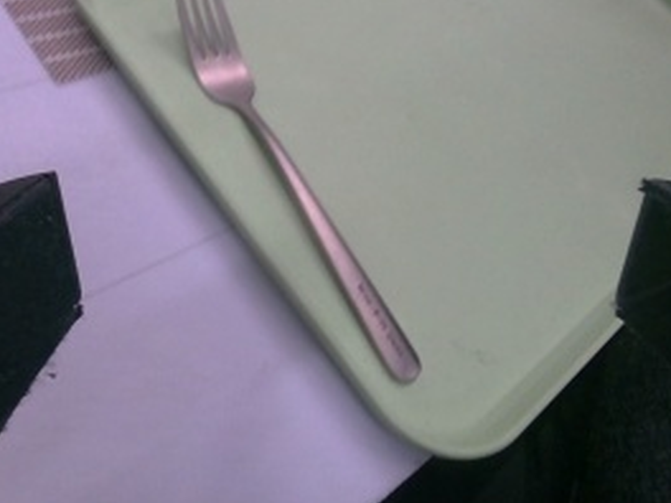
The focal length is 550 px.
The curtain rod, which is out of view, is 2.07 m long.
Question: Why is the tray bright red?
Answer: The tray isn't red; it's pale green.

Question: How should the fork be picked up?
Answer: Grip it by the middle of its handle.

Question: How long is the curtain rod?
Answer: The curtain rod is 2.07 m long.

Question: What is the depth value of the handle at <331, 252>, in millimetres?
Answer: The camera is 211 mm from the handle at <331, 252>.

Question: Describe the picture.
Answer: A metal fork lies on a pale green tray with rounded corners, which rests on a light purplish surface, with dark gripper fingers at both sides.

